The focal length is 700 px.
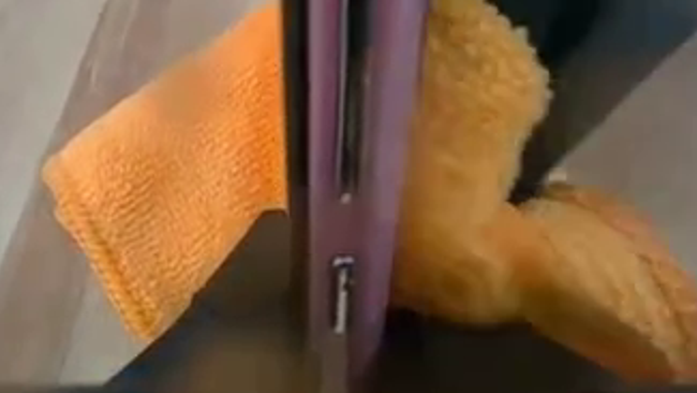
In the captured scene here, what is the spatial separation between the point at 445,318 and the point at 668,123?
145mm

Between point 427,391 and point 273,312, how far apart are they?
18 mm

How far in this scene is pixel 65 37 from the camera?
0.200 metres

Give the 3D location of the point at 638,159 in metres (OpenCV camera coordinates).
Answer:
(0.075, -0.010, 0.191)

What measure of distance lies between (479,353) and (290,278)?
2.4 cm

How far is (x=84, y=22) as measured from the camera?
202mm

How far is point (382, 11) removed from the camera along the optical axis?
0.068 m

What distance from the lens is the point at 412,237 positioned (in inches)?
3.52

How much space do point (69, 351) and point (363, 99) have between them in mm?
127

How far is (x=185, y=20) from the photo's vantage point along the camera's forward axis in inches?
8.00

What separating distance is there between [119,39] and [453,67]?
0.140 meters

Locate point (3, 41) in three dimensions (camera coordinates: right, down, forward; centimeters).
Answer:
(-10.6, -4.7, 19.9)

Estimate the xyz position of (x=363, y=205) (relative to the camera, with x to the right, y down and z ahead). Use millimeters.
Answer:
(1, 1, 78)

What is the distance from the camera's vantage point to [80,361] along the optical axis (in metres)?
0.166

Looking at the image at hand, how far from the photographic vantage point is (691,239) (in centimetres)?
18.4

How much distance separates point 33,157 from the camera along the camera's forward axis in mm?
186

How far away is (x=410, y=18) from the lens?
2.70 inches
